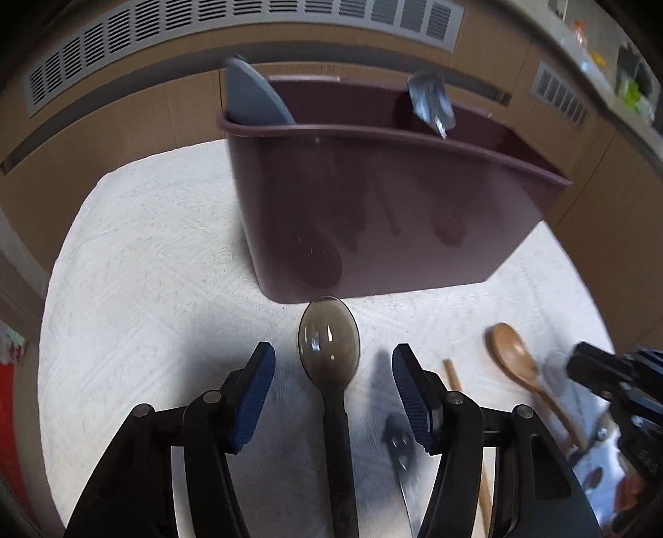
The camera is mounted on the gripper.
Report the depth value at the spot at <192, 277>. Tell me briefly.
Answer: 0.150 m, roughly.
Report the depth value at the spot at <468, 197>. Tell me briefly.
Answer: 0.095 m, roughly.
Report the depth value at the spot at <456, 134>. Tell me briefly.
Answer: 0.141 m, roughly.
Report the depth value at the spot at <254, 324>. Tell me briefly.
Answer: 0.139 m, roughly.
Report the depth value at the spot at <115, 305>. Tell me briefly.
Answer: 0.128 m, roughly.
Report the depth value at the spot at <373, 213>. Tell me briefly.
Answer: 0.097 m, roughly.
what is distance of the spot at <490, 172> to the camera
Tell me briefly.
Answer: Somewhere near 0.083 m.
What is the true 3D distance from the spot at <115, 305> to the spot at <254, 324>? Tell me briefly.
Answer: Looks like 0.106 m.
